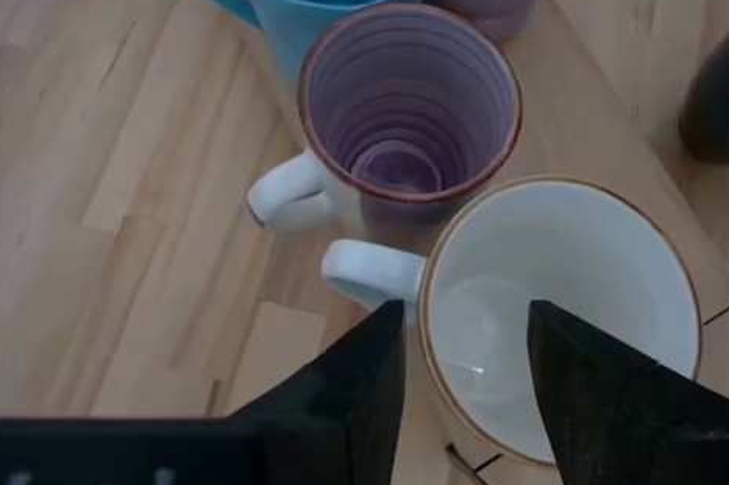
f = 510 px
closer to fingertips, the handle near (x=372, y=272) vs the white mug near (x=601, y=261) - the handle
